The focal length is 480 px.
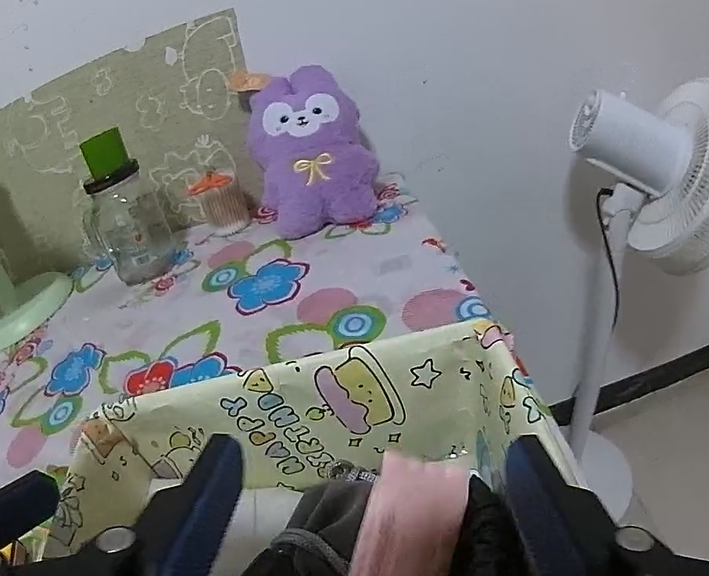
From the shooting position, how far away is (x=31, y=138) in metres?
0.58

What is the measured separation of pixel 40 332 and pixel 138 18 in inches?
17.09

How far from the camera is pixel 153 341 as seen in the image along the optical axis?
1.449ft

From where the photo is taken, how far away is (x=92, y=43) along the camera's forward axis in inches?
20.91

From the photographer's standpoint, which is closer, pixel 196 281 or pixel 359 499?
pixel 359 499

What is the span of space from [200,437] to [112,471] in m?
0.05

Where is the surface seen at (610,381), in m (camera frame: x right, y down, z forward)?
(0.618, 0.219, 1.029)

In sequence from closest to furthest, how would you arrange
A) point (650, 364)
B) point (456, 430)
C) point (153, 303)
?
1. point (456, 430)
2. point (153, 303)
3. point (650, 364)

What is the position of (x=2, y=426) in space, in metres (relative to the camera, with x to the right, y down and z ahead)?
(-0.363, 0.133, 0.382)

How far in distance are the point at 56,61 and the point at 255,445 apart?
63.1 centimetres

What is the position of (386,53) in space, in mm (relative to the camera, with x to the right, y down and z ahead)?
(41, -323, 606)

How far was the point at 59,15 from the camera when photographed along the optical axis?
0.50 metres

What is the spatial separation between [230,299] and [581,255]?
0.64 meters

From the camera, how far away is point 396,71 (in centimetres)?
62.1

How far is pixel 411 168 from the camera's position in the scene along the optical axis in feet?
2.28

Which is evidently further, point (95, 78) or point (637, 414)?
point (637, 414)

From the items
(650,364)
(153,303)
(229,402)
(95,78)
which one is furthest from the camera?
(650,364)

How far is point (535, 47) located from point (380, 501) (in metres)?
0.68

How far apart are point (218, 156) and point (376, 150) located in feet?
0.74

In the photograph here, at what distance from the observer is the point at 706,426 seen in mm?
960

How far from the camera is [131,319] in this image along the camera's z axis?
49.2cm

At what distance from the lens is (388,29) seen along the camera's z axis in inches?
23.15

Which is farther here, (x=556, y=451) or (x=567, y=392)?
(x=567, y=392)
